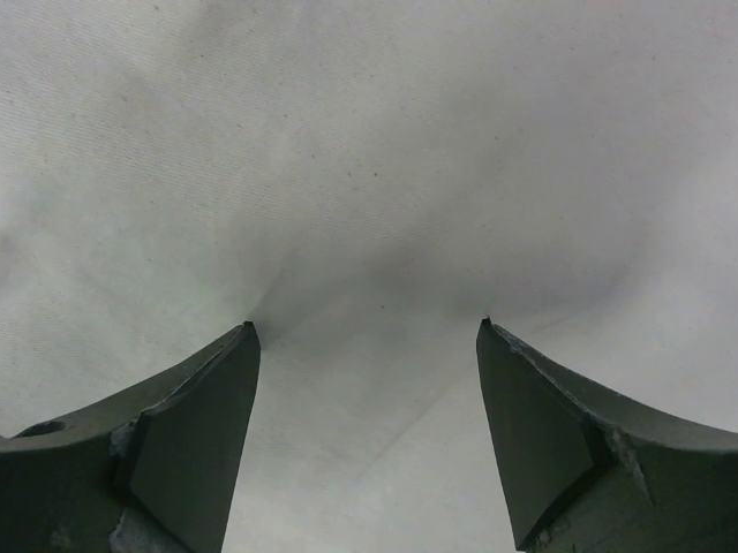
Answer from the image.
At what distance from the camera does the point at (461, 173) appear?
Roughly 14.7 centimetres.

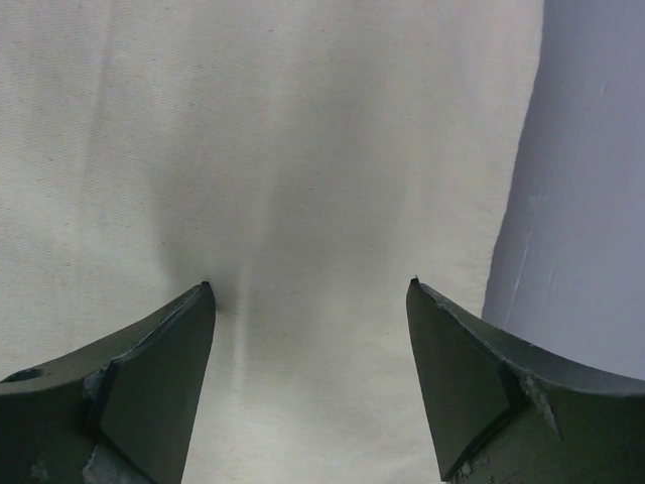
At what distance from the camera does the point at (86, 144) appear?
Roughly 12.8 centimetres.

